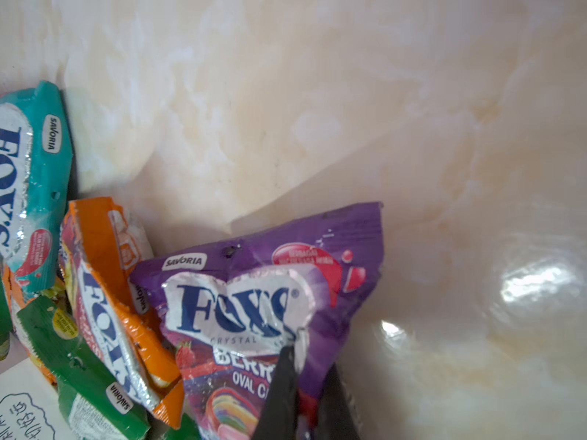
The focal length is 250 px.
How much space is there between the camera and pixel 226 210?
13.1cm

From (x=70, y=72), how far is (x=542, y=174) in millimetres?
256

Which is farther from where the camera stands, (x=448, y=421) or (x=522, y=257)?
(x=448, y=421)

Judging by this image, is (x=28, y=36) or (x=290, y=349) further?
(x=28, y=36)

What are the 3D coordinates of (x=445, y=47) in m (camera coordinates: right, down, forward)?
(0.047, -0.049, 0.073)

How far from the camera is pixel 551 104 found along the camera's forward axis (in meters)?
0.065

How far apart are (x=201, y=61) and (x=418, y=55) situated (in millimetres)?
94

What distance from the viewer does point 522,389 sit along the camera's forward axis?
0.083 m

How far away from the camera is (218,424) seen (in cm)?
11.4

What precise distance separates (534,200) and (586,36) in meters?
0.040

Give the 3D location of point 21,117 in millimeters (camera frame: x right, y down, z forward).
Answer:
(-173, -61, 165)

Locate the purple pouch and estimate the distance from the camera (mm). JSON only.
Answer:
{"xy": [257, 304], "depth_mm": 91}

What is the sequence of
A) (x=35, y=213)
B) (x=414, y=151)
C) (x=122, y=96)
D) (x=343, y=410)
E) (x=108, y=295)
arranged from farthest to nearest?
(x=35, y=213), (x=122, y=96), (x=108, y=295), (x=414, y=151), (x=343, y=410)

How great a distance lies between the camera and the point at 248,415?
0.338ft

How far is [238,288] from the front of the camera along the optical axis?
0.097m

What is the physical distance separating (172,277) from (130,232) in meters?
0.044

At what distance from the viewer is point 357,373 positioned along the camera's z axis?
11.5 centimetres

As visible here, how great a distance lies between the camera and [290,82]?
99 millimetres
